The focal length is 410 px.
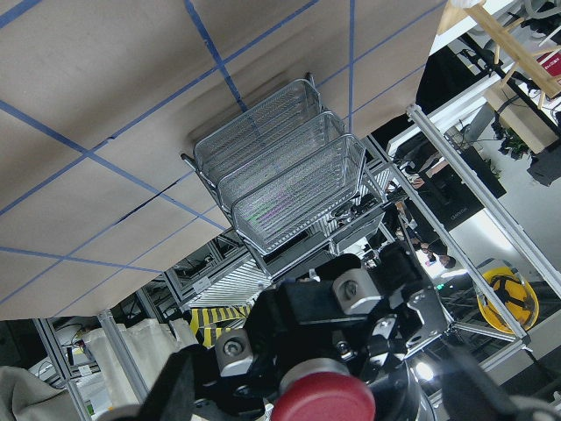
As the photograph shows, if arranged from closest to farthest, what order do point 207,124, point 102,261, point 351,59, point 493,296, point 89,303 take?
point 207,124, point 351,59, point 102,261, point 89,303, point 493,296

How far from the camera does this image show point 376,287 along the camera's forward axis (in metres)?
0.201

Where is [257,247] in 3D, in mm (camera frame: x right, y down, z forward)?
(-59, 83, 888)

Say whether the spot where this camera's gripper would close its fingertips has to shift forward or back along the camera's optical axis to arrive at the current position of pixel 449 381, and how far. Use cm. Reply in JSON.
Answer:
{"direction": "back", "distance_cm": 2.2}

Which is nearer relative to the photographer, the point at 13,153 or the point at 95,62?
the point at 95,62

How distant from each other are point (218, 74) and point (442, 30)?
31.08 inches

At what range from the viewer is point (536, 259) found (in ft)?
3.804

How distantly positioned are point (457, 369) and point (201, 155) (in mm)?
696

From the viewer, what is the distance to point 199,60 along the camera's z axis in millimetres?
577

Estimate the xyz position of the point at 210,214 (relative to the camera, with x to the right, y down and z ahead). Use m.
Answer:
(-0.202, 0.013, 1.114)

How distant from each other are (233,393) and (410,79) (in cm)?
106.7

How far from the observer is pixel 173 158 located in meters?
0.759

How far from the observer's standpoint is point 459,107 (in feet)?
6.683

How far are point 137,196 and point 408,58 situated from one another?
2.299ft

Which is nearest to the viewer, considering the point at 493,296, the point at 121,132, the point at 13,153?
the point at 13,153

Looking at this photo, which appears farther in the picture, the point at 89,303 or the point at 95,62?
the point at 89,303

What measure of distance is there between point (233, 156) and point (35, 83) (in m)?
0.415

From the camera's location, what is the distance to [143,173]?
747 millimetres

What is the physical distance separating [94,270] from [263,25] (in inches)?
28.64

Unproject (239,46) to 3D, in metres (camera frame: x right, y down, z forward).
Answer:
(-0.066, -0.242, 0.600)

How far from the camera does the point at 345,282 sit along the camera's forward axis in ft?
0.672

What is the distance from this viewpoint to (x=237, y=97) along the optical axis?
0.708 m

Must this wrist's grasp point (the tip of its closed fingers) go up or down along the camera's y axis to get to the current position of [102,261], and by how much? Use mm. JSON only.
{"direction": "down", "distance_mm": 67}

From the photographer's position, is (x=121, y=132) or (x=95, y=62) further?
(x=121, y=132)

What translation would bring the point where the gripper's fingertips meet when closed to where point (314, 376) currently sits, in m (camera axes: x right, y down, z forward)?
(0.002, 0.019, 0.028)

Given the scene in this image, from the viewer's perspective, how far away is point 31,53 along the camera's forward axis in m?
0.425

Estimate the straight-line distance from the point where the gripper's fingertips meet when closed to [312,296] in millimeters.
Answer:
53
